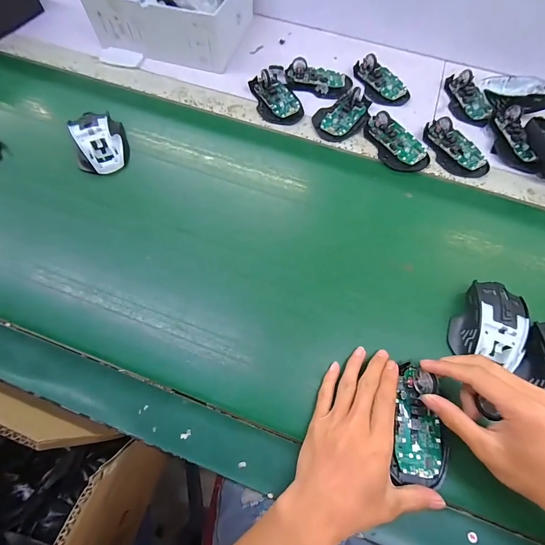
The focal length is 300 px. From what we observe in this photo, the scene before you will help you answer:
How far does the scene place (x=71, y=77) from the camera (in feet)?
1.66

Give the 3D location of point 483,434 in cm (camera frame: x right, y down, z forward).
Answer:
(17.9, 13.7, 25.2)

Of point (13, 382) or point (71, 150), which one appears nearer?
point (13, 382)

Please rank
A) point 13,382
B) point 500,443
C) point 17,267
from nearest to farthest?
1. point 500,443
2. point 13,382
3. point 17,267

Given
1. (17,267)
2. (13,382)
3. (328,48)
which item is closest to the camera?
(13,382)

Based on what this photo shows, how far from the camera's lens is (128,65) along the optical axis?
0.53 m

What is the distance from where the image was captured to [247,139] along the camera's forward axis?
0.47m

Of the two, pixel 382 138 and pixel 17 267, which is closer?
pixel 17 267

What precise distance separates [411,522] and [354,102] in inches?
21.86

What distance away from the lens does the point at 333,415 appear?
0.29 meters

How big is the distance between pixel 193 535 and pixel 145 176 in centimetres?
84.1

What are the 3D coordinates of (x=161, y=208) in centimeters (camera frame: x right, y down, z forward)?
(-15.1, -8.7, 40.5)

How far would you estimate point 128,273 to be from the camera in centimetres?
37.0

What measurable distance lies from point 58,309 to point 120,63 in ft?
1.48

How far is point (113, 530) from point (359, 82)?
0.78 meters

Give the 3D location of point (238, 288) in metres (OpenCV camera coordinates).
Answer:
(-0.043, 0.020, 0.371)

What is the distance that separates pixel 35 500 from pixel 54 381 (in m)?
0.34

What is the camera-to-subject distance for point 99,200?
1.324 ft

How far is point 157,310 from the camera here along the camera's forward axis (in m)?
0.35

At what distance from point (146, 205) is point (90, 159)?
10.9 cm

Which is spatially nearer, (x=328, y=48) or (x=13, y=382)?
(x=13, y=382)

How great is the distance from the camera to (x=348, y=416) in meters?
0.28

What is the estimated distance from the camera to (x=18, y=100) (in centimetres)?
47.6
